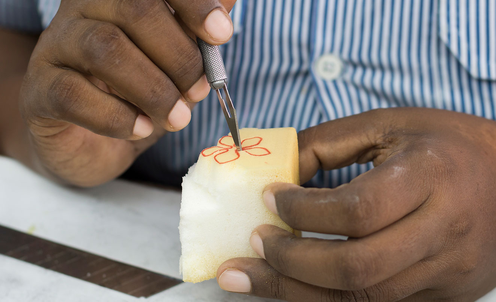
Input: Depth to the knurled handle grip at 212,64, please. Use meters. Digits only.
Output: 0.224
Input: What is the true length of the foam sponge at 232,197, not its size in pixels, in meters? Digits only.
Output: 0.073
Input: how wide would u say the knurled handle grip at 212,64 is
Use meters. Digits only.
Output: 0.008
